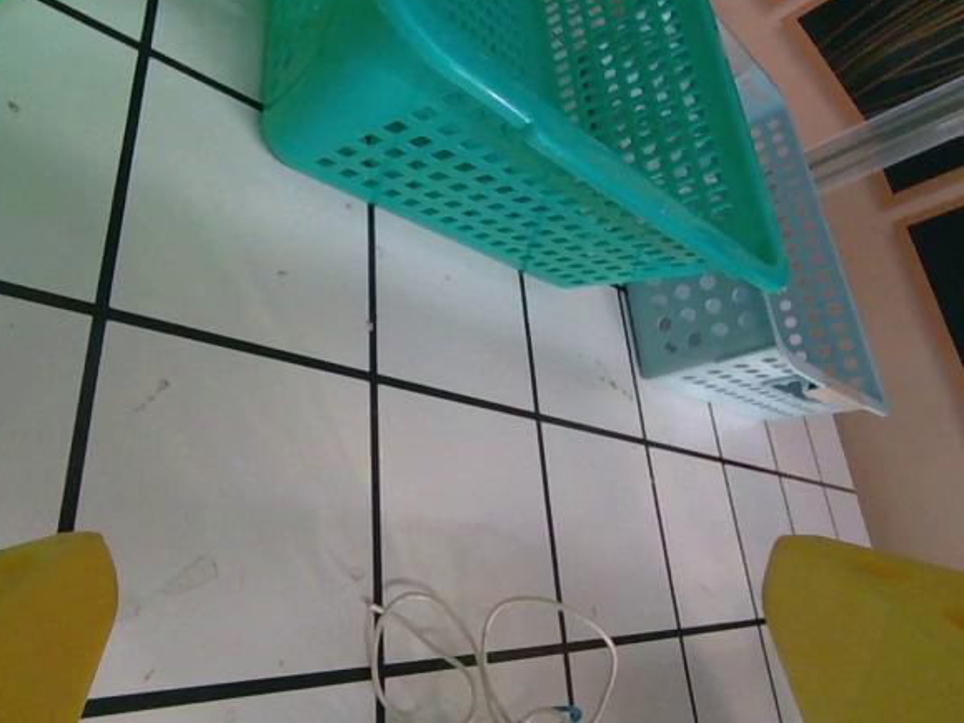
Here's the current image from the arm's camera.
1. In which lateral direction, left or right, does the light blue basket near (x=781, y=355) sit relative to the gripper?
right
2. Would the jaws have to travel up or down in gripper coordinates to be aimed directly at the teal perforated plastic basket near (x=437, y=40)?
up
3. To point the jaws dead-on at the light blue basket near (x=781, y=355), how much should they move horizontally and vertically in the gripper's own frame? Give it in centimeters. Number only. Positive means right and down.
18, 9
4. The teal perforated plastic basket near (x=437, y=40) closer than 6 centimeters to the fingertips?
Nope.
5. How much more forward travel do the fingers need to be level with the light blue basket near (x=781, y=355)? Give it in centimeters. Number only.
23
